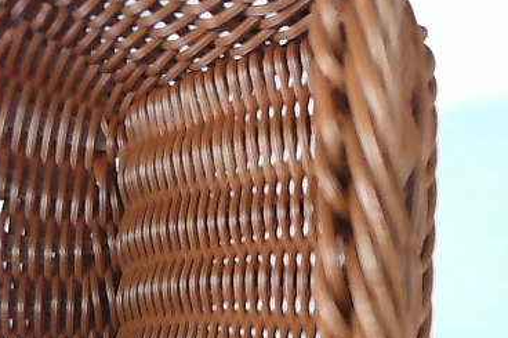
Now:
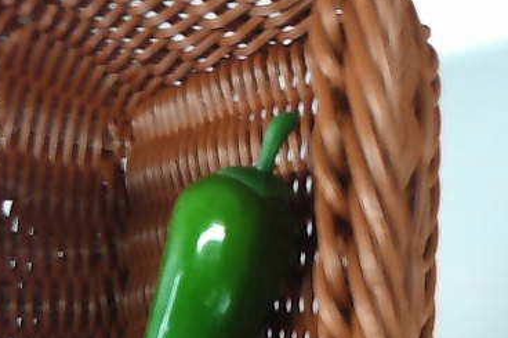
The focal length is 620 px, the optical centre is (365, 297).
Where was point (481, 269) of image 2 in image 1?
[471, 272]
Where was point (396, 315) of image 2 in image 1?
moved
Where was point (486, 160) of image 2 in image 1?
[483, 173]
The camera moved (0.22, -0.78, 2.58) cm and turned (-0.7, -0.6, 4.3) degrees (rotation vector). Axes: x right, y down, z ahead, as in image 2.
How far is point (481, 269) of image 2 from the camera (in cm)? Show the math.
In image 1: (471, 272)
Lens distortion: small
With the camera's turn undone = (471, 272) rotated by (0.7, 0.6, -4.3) degrees = (475, 256)
Shift in y = 256 - 269 = -13 px
Pixels from centre = 256 - 297 = -41 px
Depth = (focal length * move down - pixels from centre * move ahead) / shift = (620 * (-0.78) - (-41) * 2.58) / (-13) = (-483.6 - (-105.78)) / (-13) = -377.82 / (-13) = 29.1 cm
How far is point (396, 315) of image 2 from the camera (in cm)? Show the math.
In image 1: it moved, so can't triangulate
Depth by eye: about 10.7 cm
